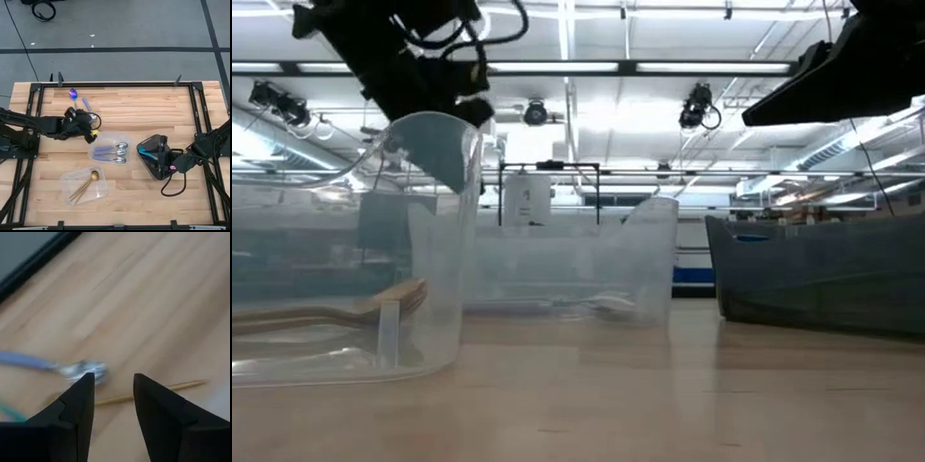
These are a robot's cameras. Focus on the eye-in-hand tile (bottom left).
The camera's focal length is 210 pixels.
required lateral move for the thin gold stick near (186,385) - right
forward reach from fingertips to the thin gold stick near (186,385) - 9.7 cm
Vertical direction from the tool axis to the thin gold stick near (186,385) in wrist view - down
